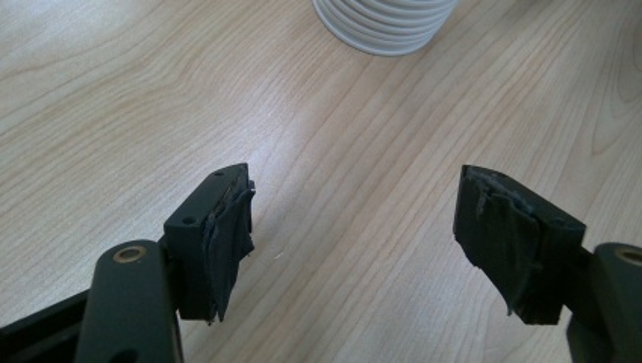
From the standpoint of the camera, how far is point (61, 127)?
0.422ft

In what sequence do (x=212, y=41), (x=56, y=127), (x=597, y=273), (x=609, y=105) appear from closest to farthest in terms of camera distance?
(x=597, y=273), (x=56, y=127), (x=212, y=41), (x=609, y=105)

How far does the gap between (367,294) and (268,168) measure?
0.215 feet

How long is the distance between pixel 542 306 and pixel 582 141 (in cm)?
14.7

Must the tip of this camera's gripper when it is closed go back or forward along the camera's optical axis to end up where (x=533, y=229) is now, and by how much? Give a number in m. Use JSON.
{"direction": "back", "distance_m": 0.043}

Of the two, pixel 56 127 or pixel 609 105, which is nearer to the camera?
pixel 56 127

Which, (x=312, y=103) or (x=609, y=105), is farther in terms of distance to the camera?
(x=609, y=105)

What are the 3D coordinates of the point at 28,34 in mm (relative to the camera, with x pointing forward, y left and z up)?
(137, 122, 62)

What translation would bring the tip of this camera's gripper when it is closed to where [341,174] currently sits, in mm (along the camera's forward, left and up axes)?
(33, 1, 5)

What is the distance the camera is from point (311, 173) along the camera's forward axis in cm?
14.2

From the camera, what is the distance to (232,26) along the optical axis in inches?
6.12

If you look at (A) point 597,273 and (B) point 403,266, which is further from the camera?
(B) point 403,266

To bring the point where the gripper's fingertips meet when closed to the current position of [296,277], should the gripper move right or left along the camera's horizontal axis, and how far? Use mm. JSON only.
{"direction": "left", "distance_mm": 20}

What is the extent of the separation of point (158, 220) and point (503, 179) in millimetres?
118

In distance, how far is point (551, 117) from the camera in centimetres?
17.6

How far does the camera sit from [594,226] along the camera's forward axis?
16.2cm

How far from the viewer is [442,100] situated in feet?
0.543

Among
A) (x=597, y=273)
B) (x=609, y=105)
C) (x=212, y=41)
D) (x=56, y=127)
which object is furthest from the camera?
(x=609, y=105)

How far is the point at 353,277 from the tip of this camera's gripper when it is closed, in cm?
4.3

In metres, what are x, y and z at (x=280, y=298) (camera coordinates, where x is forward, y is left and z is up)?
(0.126, 0.015, -0.045)

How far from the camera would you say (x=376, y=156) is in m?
0.150

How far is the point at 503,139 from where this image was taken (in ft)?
0.544

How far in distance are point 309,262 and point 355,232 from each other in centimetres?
2.3

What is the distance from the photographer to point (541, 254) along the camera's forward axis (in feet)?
0.221

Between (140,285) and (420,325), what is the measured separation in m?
0.111

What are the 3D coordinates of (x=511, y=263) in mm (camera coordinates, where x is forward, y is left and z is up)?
(75, -44, -19)
